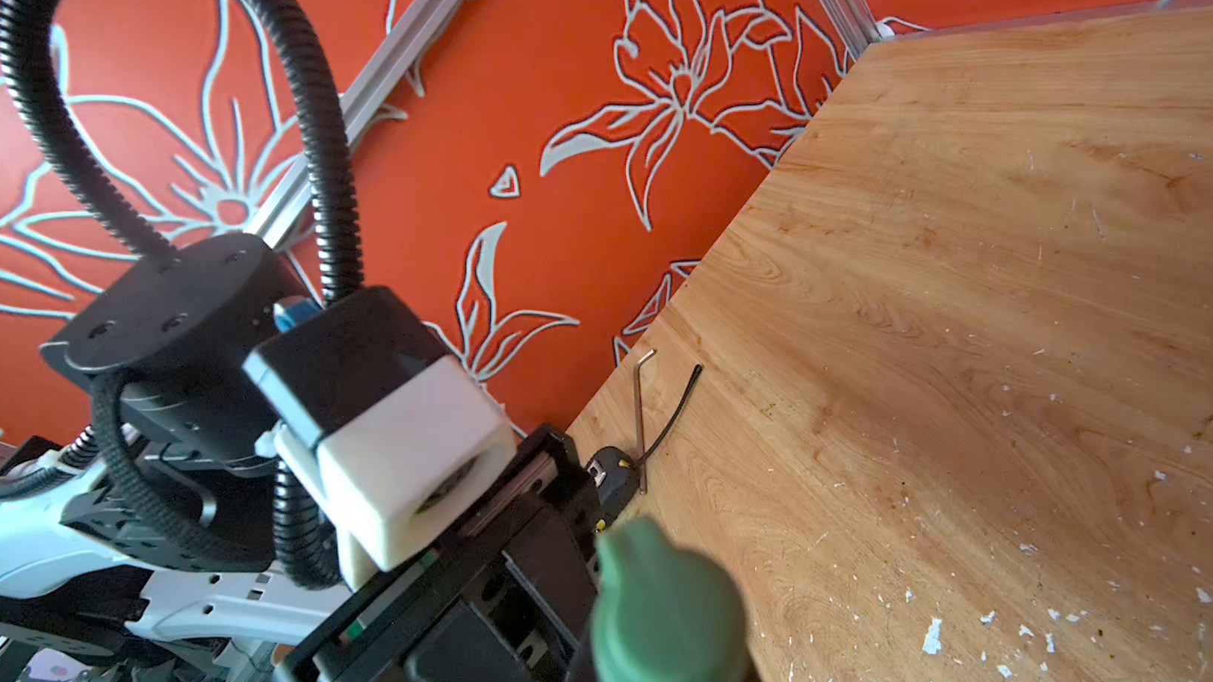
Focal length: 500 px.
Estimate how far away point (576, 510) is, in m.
0.191
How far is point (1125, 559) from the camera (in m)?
0.263
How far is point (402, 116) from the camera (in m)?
0.565
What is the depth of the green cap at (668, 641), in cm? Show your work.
True size ≈ 2.0 cm
Opposite edges: (593, 647), (745, 635)
Size in the image = sqrt((745 - 593)^2 + (647 - 635)^2) = 152 px
Depth = focal length * true size / size in the image = 500 * 2.0 / 152 = 6.6 cm
